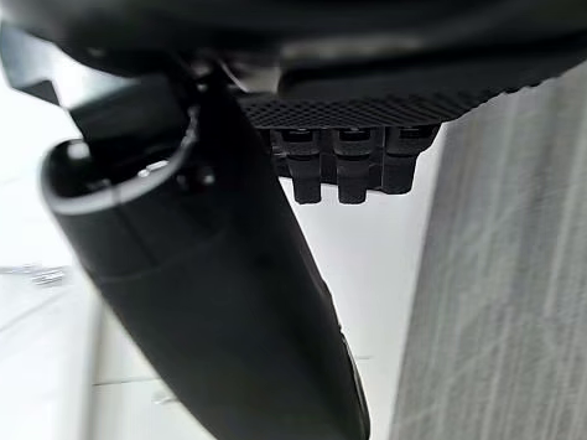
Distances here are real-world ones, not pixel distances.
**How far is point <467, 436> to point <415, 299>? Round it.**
32 centimeters

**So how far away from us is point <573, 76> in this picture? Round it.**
63 centimeters

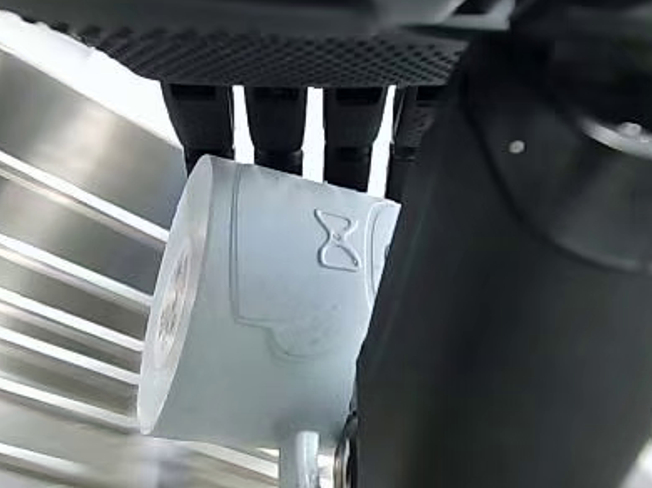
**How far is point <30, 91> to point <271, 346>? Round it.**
27 centimeters

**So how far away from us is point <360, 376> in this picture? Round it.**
6 centimeters

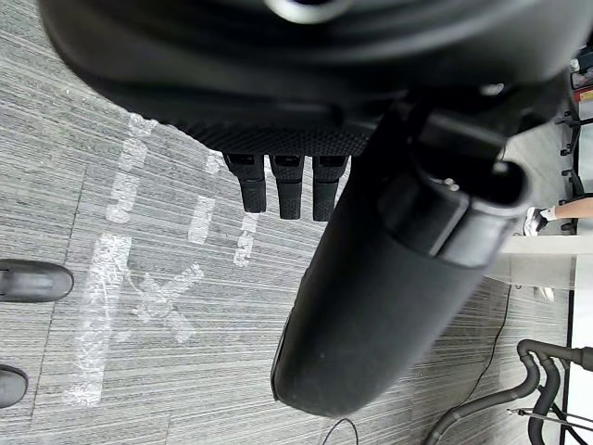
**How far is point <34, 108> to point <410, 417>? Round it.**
144 centimeters

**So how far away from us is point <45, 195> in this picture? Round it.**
46 centimeters

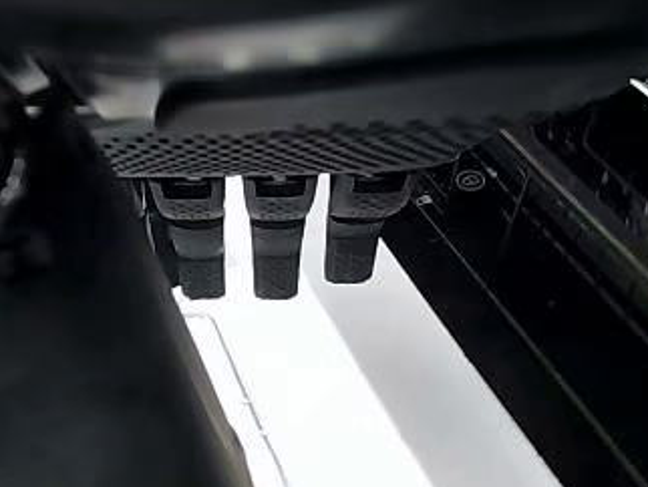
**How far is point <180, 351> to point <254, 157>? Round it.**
3 centimeters

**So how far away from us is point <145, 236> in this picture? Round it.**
6 centimeters

